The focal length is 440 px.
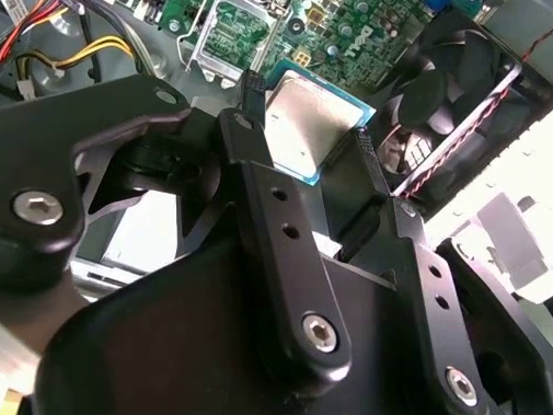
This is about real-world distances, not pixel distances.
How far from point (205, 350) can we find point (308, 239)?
3.2 cm

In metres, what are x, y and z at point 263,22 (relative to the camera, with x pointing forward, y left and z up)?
(0.309, 0.009, 0.133)

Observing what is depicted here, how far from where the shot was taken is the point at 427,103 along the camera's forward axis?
0.785 ft

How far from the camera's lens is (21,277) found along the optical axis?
63 mm

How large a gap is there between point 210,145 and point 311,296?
0.054 meters

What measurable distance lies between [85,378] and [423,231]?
97 mm

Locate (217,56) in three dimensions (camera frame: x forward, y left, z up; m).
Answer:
(0.324, 0.044, 0.114)

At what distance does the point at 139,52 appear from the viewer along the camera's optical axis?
30.4 cm

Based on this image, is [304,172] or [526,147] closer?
[304,172]

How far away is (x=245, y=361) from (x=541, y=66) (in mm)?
214

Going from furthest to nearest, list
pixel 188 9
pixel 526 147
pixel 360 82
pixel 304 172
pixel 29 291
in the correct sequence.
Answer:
pixel 360 82 > pixel 188 9 > pixel 526 147 > pixel 304 172 > pixel 29 291

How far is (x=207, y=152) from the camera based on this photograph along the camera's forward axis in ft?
0.360

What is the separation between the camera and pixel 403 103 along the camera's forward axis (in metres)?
0.260

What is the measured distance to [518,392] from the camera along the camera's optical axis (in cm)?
10.0

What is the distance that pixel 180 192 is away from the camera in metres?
0.114

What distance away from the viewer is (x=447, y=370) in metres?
0.077

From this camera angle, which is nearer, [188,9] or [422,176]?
[422,176]
